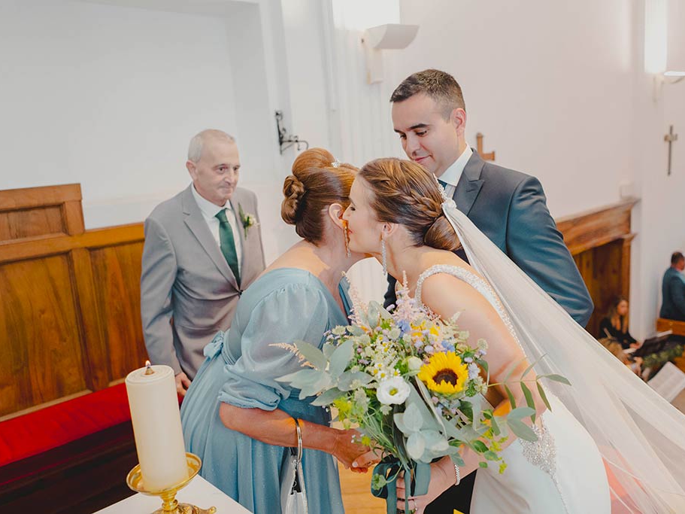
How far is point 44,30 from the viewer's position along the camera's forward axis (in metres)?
2.86

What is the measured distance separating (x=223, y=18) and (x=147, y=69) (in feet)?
1.91

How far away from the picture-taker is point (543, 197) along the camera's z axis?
2197 millimetres

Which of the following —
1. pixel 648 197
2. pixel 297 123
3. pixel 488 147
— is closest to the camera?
pixel 297 123

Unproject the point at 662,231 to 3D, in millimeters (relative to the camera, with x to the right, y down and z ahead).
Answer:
(3882, -311, 7073)

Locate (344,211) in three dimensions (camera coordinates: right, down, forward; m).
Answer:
(0.00, -0.13, 1.69)

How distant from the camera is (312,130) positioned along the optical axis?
339cm

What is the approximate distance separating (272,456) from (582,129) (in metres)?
4.90

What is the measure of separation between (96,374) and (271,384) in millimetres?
1829

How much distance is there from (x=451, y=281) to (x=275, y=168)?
85.3 inches

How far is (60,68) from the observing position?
2.92 m

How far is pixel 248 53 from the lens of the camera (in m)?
3.40

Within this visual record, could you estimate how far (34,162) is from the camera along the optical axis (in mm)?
2858

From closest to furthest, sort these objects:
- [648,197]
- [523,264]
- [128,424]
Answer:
1. [523,264]
2. [128,424]
3. [648,197]

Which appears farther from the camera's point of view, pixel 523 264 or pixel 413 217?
pixel 523 264

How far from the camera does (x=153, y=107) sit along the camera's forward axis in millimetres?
3275

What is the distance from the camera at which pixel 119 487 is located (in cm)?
226

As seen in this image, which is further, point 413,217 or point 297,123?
point 297,123

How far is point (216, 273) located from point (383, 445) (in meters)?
1.71

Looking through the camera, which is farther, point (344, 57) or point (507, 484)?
point (344, 57)

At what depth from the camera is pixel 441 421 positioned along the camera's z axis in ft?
3.80

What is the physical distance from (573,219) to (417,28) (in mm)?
2740

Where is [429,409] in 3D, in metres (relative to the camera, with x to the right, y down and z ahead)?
(0.18, 0.31, 1.21)
